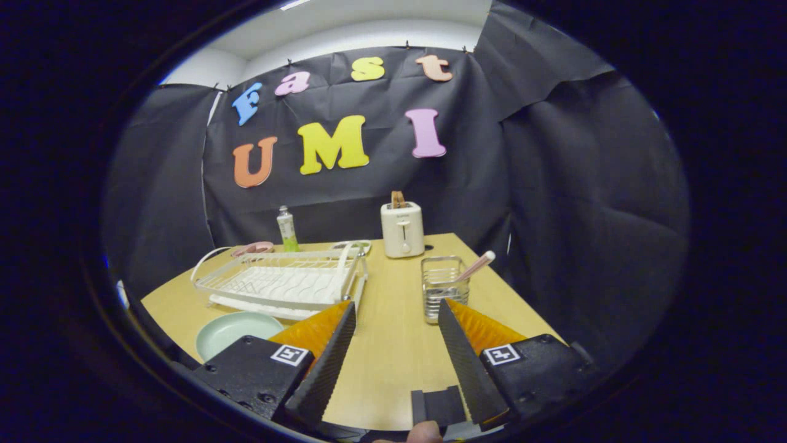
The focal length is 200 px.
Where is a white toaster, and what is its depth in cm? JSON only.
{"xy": [403, 222], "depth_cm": 55.8}
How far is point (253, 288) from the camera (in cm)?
35.6
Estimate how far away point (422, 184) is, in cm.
88.2
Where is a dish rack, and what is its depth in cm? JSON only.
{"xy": [285, 285], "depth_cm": 39.5}
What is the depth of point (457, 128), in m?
0.840
